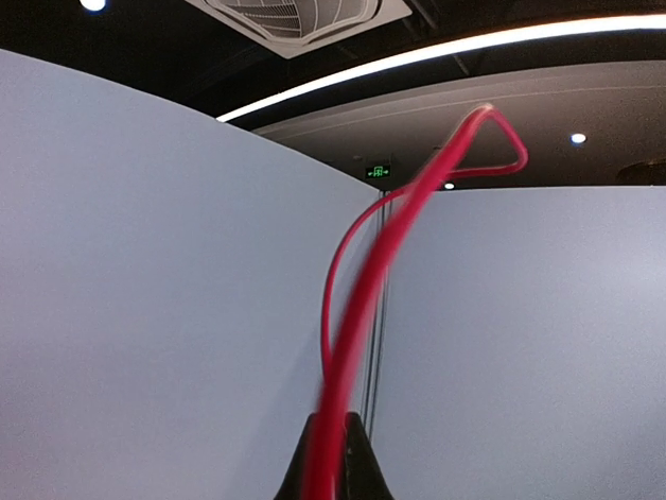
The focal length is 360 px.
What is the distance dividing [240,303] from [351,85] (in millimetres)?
2631

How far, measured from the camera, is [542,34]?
1.416m

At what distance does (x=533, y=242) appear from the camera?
738 mm

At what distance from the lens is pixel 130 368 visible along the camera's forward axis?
447 mm

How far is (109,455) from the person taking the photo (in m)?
0.404

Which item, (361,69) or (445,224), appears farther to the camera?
(361,69)

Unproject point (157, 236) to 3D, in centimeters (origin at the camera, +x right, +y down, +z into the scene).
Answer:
(-25.4, -1.9, 48.1)

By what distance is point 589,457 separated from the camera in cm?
58.0

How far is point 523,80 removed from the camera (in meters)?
1.920

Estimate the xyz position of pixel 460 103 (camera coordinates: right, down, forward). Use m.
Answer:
(0.935, -1.066, 2.384)

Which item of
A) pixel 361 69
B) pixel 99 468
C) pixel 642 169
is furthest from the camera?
pixel 642 169

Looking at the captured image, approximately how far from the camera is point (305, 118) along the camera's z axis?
3.020 m

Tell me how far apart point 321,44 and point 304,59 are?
82.6cm

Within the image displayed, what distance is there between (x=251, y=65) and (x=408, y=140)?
5.239ft

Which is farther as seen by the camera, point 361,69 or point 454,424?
point 361,69

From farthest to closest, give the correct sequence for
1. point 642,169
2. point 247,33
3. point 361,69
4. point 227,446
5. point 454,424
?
point 642,169 → point 361,69 → point 247,33 → point 454,424 → point 227,446

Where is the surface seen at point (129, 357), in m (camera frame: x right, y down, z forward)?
(-0.289, 0.154, 0.446)

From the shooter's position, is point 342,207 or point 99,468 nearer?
point 99,468

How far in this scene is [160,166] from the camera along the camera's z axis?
1.564ft

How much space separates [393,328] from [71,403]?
30.14 inches

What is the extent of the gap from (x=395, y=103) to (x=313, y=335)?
226.6cm

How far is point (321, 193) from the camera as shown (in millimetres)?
770

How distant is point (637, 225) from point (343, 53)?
7.809 feet
